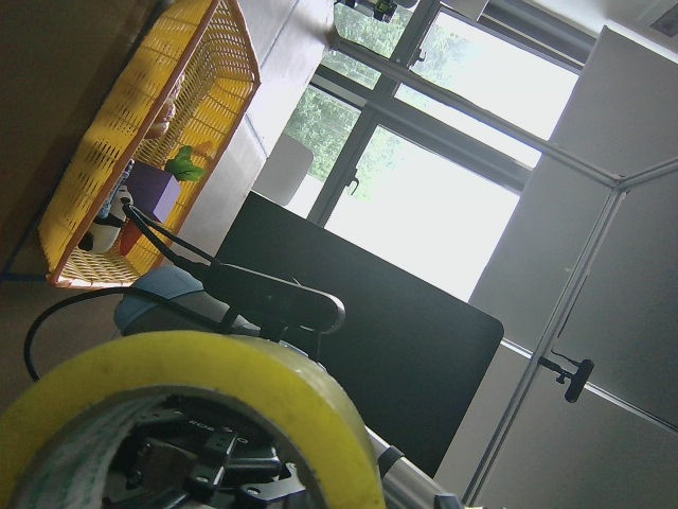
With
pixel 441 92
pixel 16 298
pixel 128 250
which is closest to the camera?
pixel 16 298

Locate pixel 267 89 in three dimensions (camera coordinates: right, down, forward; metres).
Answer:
(-0.163, -0.379, 1.114)

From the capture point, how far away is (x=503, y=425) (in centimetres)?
133.3

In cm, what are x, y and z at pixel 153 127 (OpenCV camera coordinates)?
(-22.9, -15.9, 60.6)

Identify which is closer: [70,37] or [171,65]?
[70,37]

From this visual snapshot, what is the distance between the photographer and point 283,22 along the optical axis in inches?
38.95

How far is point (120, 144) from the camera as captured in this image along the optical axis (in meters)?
0.553

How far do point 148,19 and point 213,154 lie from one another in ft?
0.912

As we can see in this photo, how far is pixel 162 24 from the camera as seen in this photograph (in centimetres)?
58.2

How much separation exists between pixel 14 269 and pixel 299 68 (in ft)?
2.929

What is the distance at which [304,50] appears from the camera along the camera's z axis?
4.031 feet

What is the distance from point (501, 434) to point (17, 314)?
117.5 cm

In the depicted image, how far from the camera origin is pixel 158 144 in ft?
2.444

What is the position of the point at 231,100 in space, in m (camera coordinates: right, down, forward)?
(-0.184, -0.267, 0.838)

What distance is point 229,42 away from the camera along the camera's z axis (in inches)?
27.89

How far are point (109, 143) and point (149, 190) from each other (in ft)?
0.405

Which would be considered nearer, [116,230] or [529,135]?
[116,230]

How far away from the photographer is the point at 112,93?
1.884 feet

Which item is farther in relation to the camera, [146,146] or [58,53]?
[146,146]

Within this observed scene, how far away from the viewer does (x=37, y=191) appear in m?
0.541

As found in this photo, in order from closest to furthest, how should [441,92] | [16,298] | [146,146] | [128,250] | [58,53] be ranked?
1. [58,53]
2. [16,298]
3. [146,146]
4. [128,250]
5. [441,92]

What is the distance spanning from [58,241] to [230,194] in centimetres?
71.8

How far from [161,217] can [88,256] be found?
109mm
